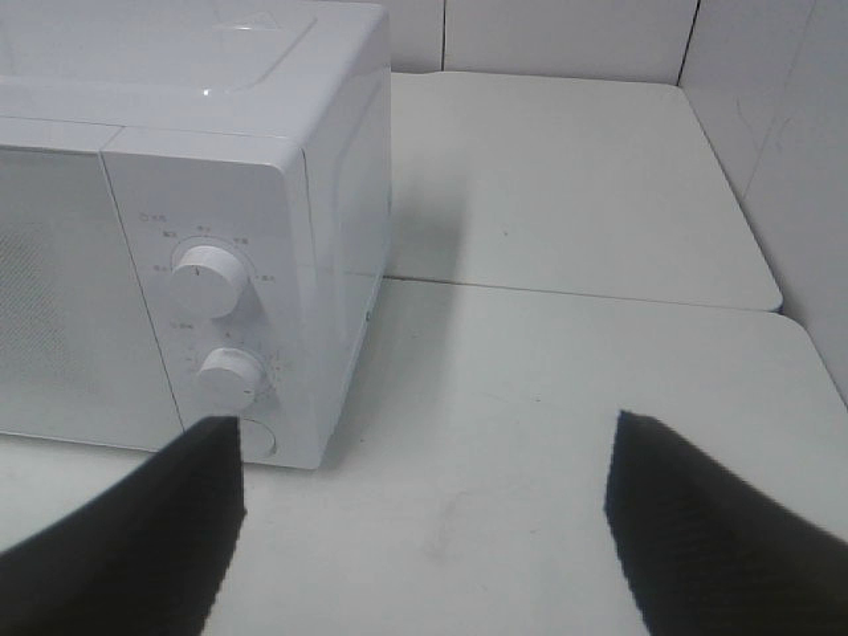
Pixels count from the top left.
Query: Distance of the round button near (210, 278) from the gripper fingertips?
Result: roughly 25.0 cm
